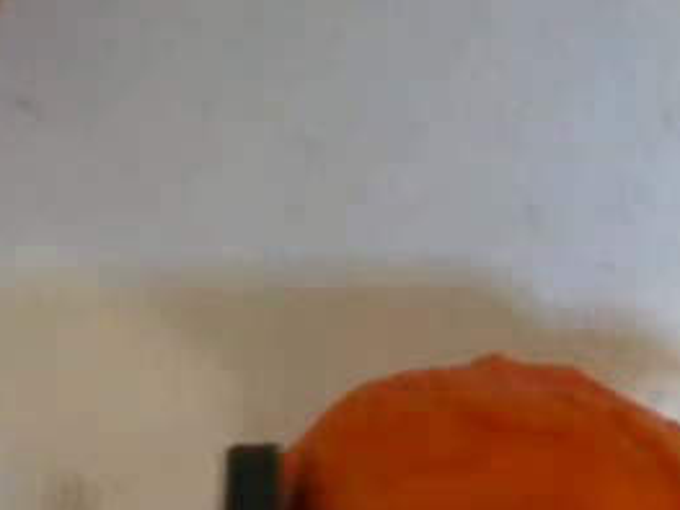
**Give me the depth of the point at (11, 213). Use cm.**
24.8 cm

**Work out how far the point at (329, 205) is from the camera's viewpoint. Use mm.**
246 mm

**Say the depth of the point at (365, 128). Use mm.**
247 mm

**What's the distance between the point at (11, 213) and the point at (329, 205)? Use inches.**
2.0 in

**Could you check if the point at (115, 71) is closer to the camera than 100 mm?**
Nope

